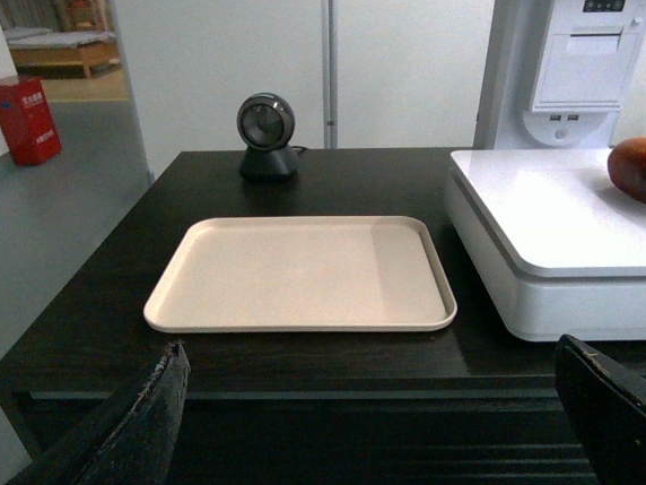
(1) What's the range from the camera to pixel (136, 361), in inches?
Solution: About 15.7in from the camera.
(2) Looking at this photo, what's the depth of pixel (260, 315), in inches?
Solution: Looks like 17.5in.
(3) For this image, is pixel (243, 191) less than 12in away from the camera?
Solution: no
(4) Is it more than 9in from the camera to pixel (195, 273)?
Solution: yes
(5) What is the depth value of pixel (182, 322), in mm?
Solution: Around 439mm.
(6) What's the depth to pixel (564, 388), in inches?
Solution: I'd say 3.8in.
